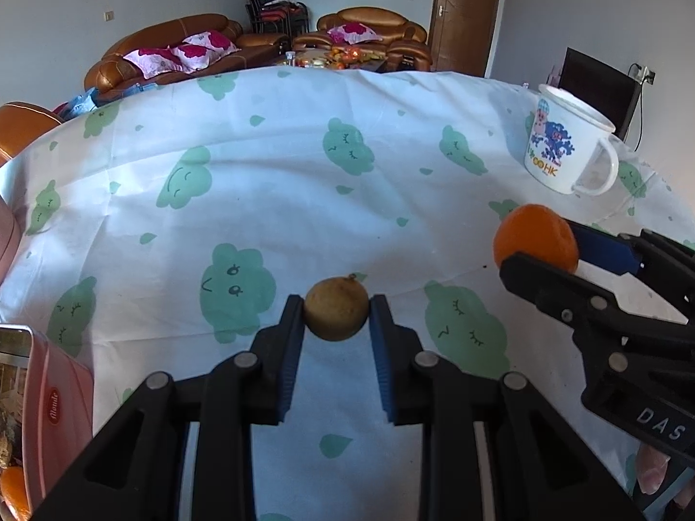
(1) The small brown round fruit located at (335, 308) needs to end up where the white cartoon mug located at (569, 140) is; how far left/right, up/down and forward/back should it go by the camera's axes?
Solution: Right by 22.7cm, then up by 11.6cm, then forward by 10.8cm.
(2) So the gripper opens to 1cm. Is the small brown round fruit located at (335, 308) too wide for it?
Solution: Yep.
